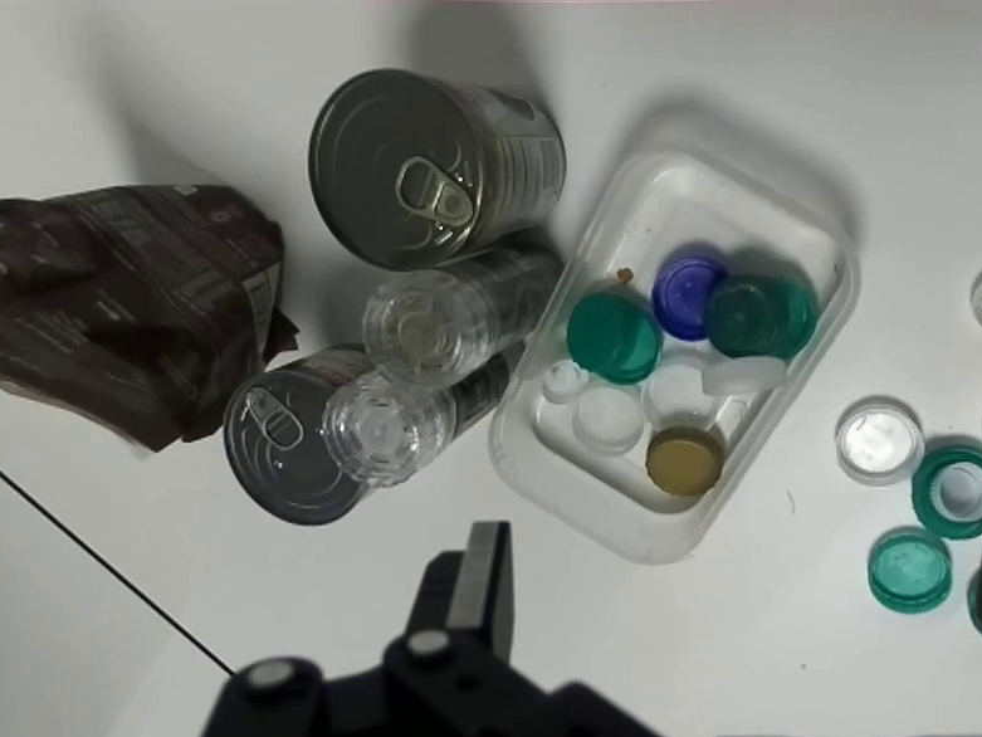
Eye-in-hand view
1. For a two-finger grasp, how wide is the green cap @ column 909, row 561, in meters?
Around 0.039 meters across.
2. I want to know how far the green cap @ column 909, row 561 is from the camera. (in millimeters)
It's roughly 432 millimeters from the lens.
